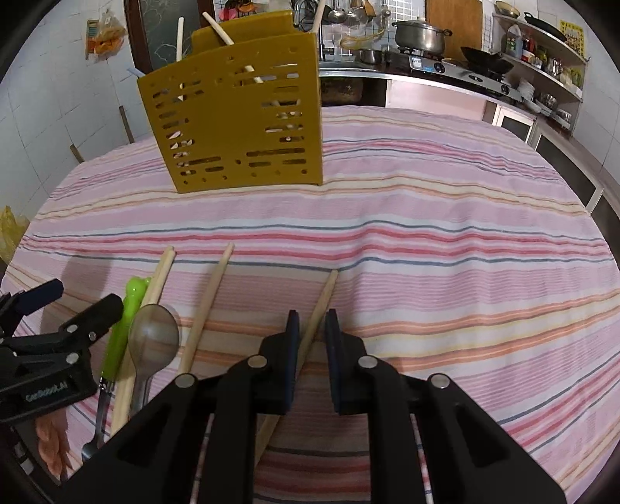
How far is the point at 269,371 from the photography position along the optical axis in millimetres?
73

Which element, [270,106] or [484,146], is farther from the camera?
[484,146]

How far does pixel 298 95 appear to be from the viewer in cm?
14.4

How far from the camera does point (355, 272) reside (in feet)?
0.459

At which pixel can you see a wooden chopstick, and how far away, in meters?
[324, 297], 0.131 meters

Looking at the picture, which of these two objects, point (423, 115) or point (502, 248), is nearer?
point (502, 248)

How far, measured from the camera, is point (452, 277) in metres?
0.131

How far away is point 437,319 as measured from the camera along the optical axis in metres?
0.116

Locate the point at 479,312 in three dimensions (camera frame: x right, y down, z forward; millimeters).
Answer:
(100, 34, 113)

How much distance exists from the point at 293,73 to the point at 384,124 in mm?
181

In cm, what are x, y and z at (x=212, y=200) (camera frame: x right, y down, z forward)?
(-8.6, -4.8, 19.5)

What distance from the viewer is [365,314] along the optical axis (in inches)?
4.84

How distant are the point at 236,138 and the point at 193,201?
0.070 metres

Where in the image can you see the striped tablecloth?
(445, 270)

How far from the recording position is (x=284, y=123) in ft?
0.531

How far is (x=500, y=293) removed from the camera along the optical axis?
118 mm

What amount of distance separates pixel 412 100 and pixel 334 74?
347 millimetres

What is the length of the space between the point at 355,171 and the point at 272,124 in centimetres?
8.7

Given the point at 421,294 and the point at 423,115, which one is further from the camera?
the point at 423,115
